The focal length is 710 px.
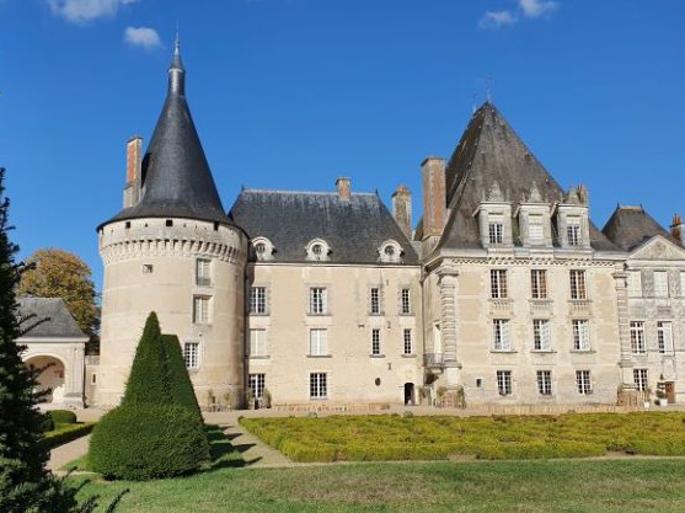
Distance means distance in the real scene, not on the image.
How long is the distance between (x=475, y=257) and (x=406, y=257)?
4046mm

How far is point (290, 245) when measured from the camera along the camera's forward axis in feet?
112

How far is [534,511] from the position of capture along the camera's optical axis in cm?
873

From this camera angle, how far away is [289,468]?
41.7 feet

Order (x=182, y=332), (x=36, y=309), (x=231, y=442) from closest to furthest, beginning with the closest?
(x=231, y=442), (x=182, y=332), (x=36, y=309)

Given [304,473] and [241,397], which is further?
[241,397]

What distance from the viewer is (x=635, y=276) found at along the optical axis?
34653mm

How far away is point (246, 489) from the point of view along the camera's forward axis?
10.5 metres

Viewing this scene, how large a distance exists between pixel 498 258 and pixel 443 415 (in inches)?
395

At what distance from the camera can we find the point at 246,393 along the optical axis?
1249 inches

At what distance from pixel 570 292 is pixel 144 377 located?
961 inches

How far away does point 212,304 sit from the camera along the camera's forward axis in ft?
98.0

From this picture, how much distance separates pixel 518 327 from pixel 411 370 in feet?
17.7

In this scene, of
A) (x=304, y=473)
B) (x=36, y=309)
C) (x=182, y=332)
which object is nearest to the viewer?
(x=304, y=473)

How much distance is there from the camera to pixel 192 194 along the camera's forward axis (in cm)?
3017

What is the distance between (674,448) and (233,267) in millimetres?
20194

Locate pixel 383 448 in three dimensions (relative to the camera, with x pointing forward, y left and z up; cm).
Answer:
(1400, -80, -379)

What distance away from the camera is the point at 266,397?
31817 millimetres

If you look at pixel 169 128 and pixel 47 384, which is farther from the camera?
pixel 47 384

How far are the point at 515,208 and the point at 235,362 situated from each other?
48.4 ft

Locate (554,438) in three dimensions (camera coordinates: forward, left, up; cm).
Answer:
(1581, -473, -407)

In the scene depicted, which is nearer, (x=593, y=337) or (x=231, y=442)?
(x=231, y=442)

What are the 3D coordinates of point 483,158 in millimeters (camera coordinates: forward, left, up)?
(34774, -6913, 4803)
